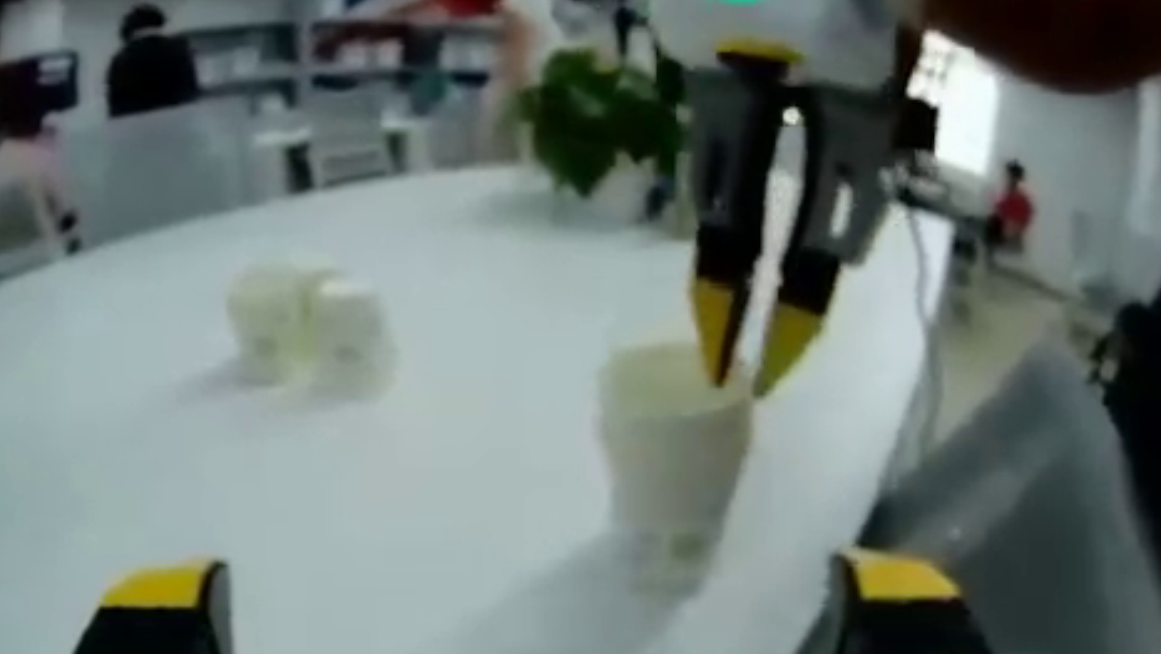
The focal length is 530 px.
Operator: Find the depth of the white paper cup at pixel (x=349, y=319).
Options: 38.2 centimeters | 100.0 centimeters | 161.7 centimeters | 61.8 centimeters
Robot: 38.2 centimeters
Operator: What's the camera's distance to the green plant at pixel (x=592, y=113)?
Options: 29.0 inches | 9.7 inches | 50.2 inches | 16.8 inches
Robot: 29.0 inches
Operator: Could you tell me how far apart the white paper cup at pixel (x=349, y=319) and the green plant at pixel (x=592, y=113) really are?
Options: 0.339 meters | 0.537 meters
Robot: 0.537 meters
